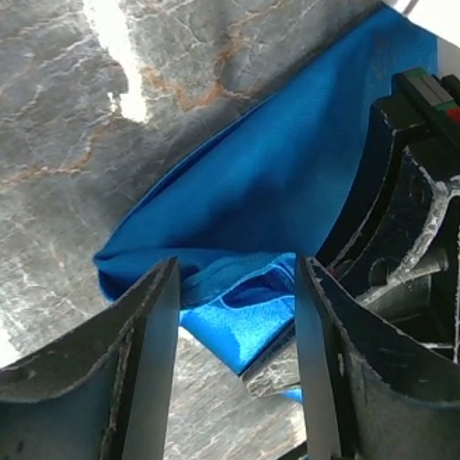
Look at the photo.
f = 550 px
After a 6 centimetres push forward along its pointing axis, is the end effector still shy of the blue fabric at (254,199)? no
